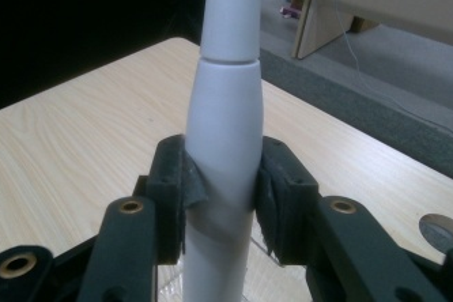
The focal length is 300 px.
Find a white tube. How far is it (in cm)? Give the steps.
Position in the image: (225, 113)
Opposite edges: (187, 138), (261, 139)
Span in the image = √((261 − 187)² + (139 − 138)²) = 74 px
Real span ≈ 2.2 cm
Distance from the camera = focal length × real span / span in the image = 300 × 2.2 / 74 = 8.9 cm
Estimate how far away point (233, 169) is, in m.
0.087
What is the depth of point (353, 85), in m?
1.652
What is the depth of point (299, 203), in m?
0.073
